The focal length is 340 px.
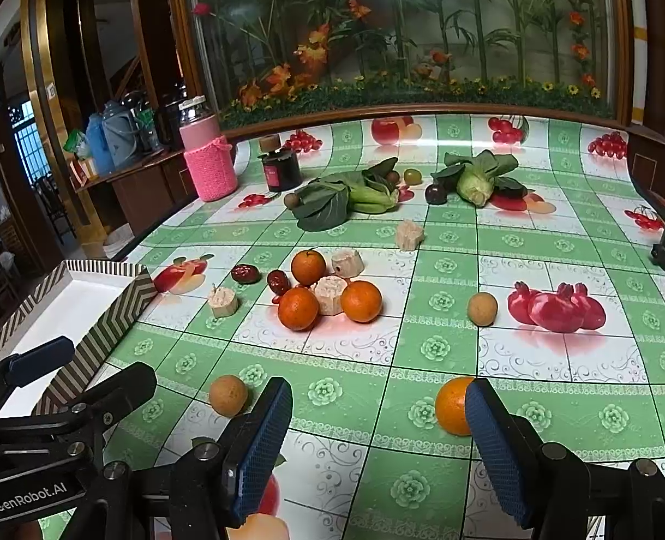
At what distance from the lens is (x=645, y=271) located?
9.18 inches

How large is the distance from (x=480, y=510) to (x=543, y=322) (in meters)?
0.154

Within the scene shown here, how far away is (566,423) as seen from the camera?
15.0 cm

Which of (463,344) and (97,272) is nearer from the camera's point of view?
(463,344)

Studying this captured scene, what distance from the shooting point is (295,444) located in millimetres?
182

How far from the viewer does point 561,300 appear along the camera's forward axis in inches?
9.10

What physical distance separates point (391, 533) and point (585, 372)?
164mm

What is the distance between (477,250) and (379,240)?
0.332ft

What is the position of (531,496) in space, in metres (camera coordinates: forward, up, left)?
(0.053, -0.051, -0.044)

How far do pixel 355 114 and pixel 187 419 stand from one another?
1.168 m

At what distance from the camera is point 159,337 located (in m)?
0.292

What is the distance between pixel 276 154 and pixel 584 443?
1.765 feet

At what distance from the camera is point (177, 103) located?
127.9 cm

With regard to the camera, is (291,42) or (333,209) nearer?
(333,209)

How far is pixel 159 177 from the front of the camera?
1.385 metres

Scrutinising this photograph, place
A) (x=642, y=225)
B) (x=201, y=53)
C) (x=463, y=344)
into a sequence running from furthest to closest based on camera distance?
1. (x=201, y=53)
2. (x=642, y=225)
3. (x=463, y=344)

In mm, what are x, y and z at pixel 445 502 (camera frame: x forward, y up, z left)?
(134, -117, -55)

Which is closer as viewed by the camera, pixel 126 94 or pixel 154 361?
pixel 154 361

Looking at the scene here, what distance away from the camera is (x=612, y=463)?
11.7 cm

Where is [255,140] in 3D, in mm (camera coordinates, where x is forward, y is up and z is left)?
(669, 276, 168)

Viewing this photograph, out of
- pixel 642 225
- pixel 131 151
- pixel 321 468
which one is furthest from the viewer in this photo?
pixel 131 151

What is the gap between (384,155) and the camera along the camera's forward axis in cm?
56.1

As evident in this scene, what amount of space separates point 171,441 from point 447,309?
22.9 centimetres
